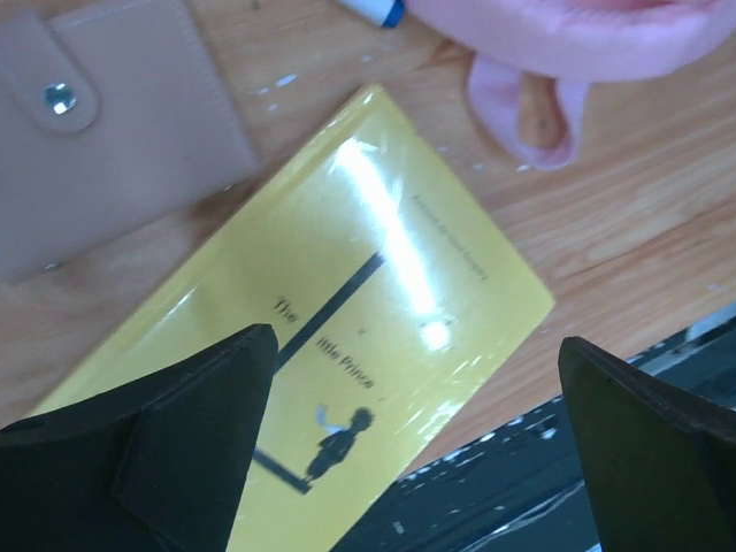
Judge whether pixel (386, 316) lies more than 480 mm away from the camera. no
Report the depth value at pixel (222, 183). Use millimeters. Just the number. 208
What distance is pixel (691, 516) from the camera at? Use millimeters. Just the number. 71
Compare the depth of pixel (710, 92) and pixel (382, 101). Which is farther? pixel (710, 92)
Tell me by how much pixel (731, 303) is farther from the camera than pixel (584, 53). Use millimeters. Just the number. 113
